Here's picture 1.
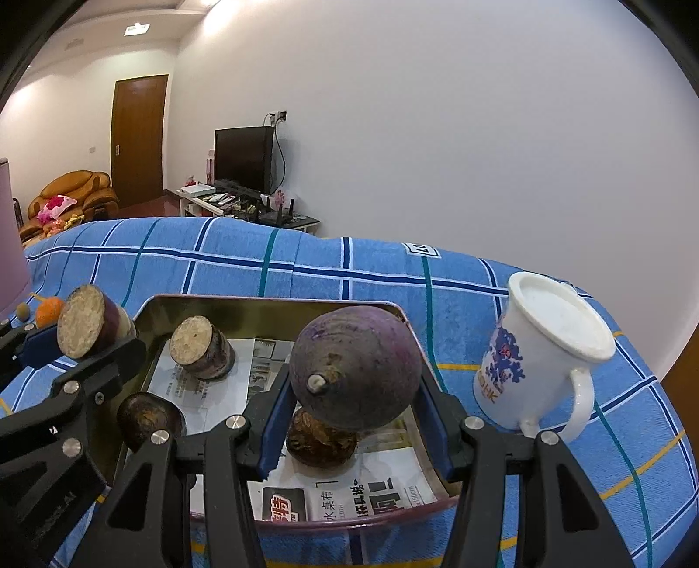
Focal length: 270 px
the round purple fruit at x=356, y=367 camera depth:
8.3 cm
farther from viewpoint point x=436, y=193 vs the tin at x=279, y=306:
Point x=436, y=193
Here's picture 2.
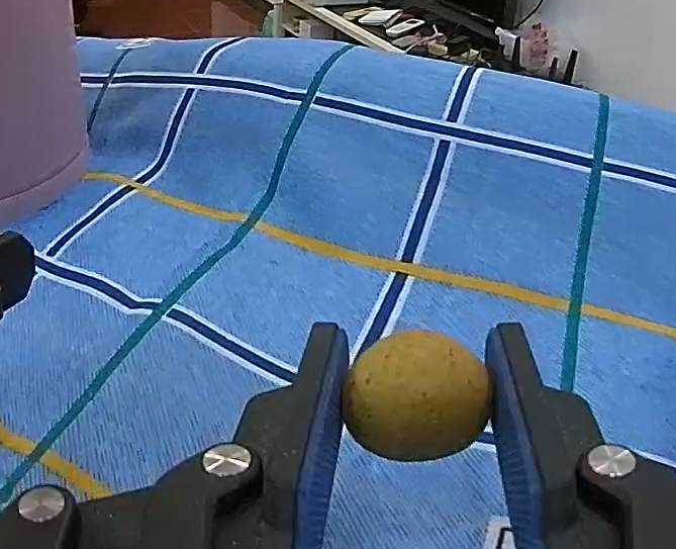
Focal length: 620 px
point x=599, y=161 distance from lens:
28.4 cm
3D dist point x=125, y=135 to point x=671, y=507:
35.8 cm
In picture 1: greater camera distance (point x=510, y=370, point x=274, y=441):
Point x=510, y=370
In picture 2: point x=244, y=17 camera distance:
353.3 cm
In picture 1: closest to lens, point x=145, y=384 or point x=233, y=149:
Point x=145, y=384
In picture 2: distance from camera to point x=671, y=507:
6.6 cm
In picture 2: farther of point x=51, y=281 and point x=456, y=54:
Point x=456, y=54
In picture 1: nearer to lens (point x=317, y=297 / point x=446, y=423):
Point x=446, y=423
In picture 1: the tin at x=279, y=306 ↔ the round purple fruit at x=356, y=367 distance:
12.4 cm
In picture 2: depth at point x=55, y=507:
7.4 cm
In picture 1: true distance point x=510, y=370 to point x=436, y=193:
105.3 cm
